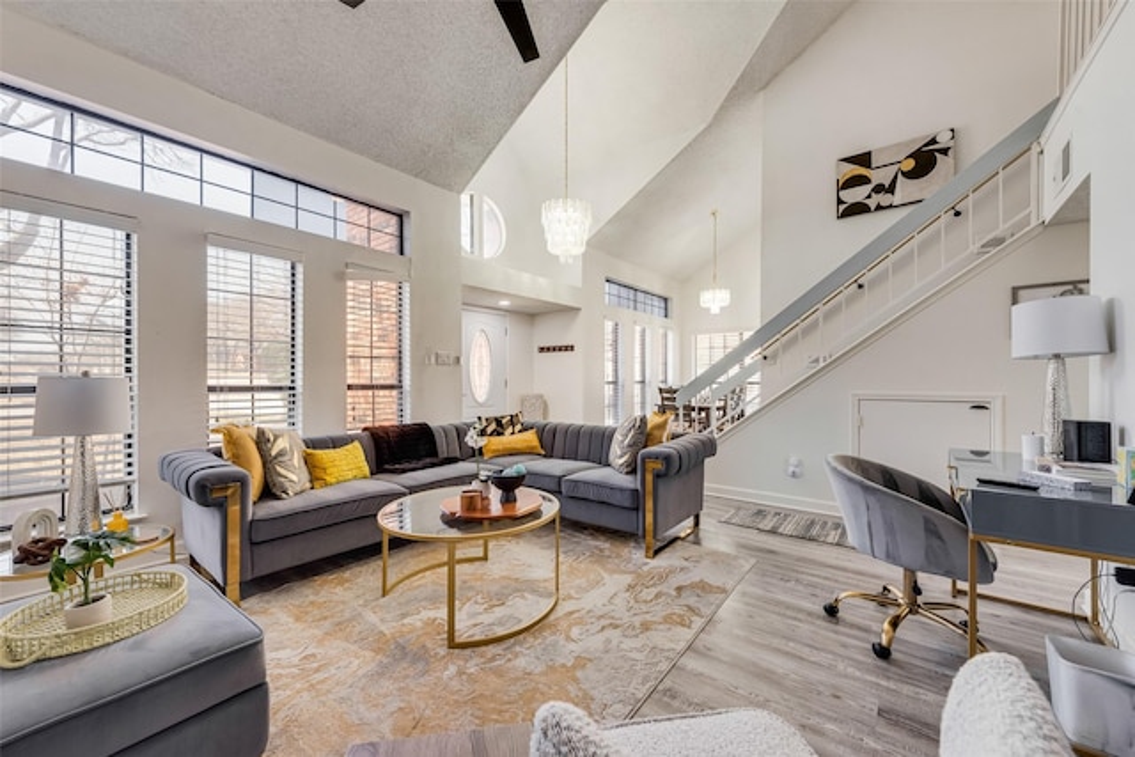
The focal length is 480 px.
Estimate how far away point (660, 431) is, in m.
3.78
